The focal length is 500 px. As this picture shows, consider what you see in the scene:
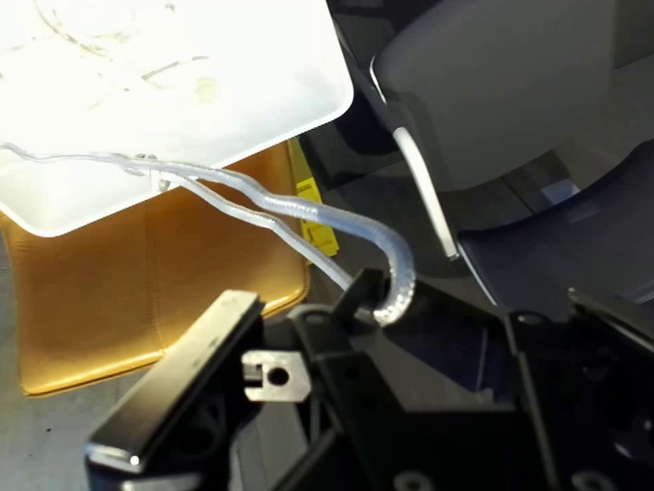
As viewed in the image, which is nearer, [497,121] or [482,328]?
[482,328]

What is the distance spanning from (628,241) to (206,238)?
89.1 centimetres

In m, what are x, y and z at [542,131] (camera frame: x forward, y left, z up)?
(1.175, -0.491, 0.261)

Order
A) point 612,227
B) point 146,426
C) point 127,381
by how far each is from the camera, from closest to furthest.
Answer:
point 146,426, point 127,381, point 612,227

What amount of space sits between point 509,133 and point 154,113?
844 mm

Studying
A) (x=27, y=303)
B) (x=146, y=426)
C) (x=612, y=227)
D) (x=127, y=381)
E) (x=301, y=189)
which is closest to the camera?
(x=146, y=426)

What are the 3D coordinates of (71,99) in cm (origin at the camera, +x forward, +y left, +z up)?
(57.4, 30.2, 17.2)

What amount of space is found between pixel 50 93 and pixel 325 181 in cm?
116.6

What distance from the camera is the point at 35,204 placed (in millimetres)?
539

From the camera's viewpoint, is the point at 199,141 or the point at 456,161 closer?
the point at 199,141

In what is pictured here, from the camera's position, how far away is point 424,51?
95.6cm

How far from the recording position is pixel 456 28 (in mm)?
942

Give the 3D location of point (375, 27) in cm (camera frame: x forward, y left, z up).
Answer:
(136.5, -13.1, 59.1)

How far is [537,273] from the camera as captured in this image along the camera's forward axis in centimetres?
106.6

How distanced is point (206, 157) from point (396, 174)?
3.985 ft

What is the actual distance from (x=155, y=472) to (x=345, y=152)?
1588 millimetres

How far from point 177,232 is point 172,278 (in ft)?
0.215

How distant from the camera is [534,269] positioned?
107.5 cm

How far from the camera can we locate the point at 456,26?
940 millimetres

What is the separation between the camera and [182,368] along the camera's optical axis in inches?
4.03

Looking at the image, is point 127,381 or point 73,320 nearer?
point 73,320

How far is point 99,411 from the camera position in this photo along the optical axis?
643 mm

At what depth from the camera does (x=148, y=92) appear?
22.64 inches
